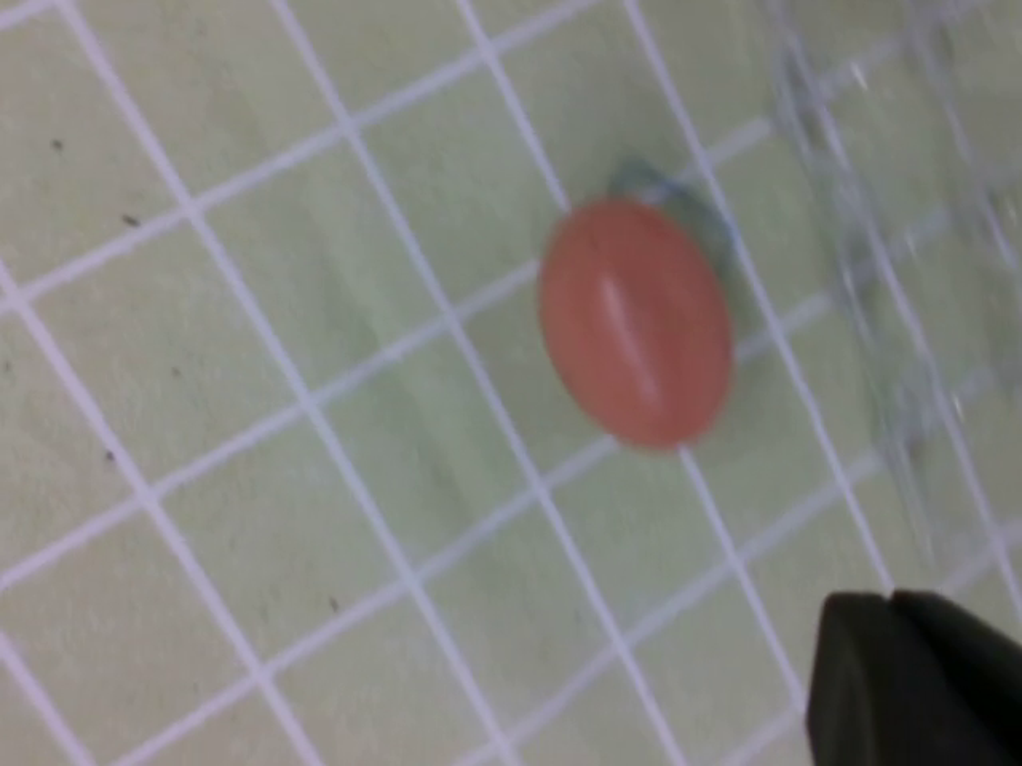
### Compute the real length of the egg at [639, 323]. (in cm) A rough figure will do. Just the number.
6

